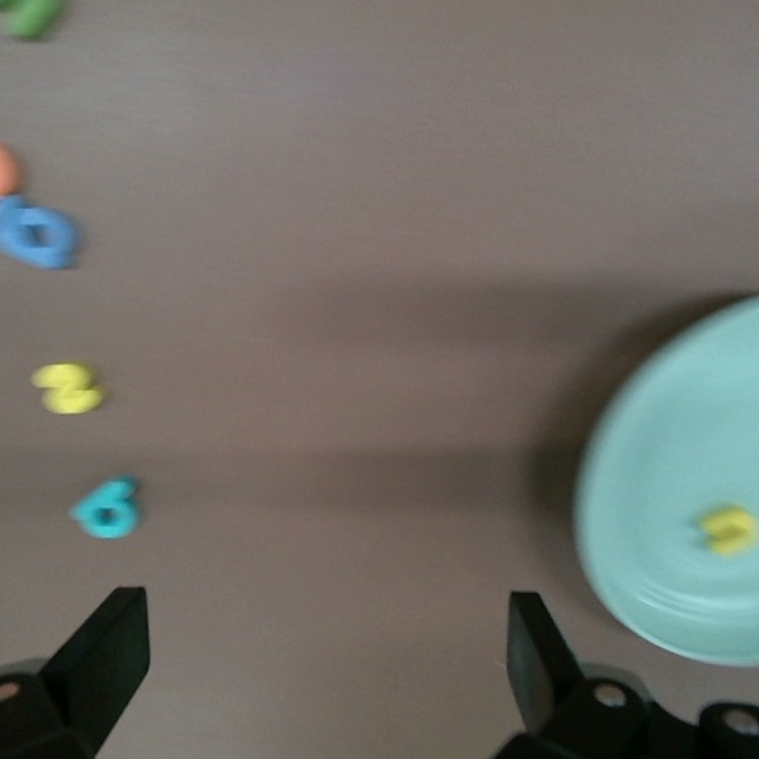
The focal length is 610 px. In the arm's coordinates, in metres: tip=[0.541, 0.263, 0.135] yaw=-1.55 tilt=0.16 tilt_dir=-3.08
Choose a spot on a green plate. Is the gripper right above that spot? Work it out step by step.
Green plate: at (751, 415)
Going straight down, the gripper lands at: (346, 422)
Error right in the picture ~ 0.200 m
Error up in the picture ~ 0.002 m
Picture right, in the arm's axes = (cos(yaw), sin(yaw)) = (cos(-1.55), sin(-1.55)) = (0.021, -1.000)
Picture up, in the arm's axes = (-sin(yaw), cos(yaw)) = (1.000, 0.021)
Move = error right * picture right + error up * picture up = 0.200 * (0.021, -1.000) + 0.002 * (1.000, 0.021) = (0.006, -0.200) m
Target = tip + move = (0.541, 0.263) + (0.006, -0.200) = (0.547, 0.063) m
Length of the move = sqrt(0.006**2 + (-0.200)**2) = 0.200 m
Lined up (within 0.02 m)? 0.200 >= 0.02, so no
